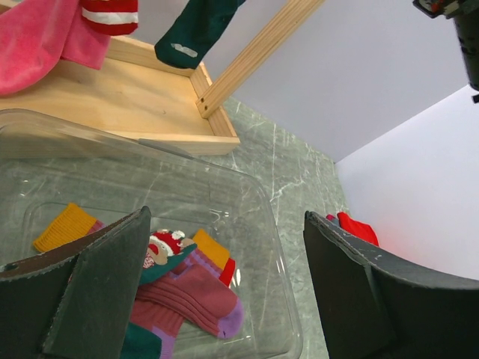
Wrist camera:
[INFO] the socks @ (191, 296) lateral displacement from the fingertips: 0.061m to the left
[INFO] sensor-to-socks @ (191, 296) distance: 0.413m
